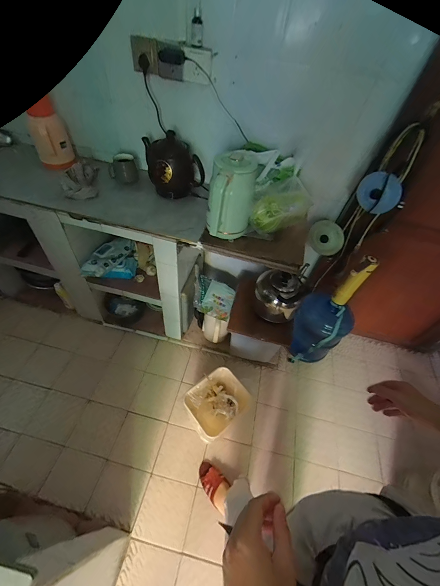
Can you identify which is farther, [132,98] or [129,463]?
[129,463]

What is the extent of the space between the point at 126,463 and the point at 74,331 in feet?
2.526

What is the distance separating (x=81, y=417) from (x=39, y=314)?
731 mm

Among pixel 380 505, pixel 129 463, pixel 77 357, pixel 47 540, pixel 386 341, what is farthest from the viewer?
pixel 386 341

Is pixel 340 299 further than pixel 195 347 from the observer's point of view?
No

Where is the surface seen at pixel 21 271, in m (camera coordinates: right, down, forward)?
(-1.107, -0.117, 1.423)

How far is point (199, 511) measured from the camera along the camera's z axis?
3.283 ft

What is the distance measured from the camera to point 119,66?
884mm

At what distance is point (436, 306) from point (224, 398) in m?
1.328

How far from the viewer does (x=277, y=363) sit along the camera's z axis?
1415mm

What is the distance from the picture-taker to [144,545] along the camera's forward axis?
929 mm

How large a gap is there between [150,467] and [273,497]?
0.978 metres

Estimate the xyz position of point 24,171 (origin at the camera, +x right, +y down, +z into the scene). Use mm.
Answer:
(-947, -589, 1238)

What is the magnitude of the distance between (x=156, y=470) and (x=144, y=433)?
159 millimetres

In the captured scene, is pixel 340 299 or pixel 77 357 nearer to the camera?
pixel 340 299

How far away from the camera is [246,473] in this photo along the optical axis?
111.6cm

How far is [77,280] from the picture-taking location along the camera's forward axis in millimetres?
1246

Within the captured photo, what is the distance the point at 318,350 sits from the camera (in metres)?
1.278

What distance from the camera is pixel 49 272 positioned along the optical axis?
1274 mm

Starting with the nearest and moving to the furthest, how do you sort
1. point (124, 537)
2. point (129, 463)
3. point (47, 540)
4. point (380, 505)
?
1. point (380, 505)
2. point (47, 540)
3. point (124, 537)
4. point (129, 463)

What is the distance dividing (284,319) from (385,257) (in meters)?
0.534

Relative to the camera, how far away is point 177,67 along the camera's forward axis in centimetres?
84.3

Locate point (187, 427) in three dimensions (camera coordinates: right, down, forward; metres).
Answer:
(-0.150, 0.624, 1.189)
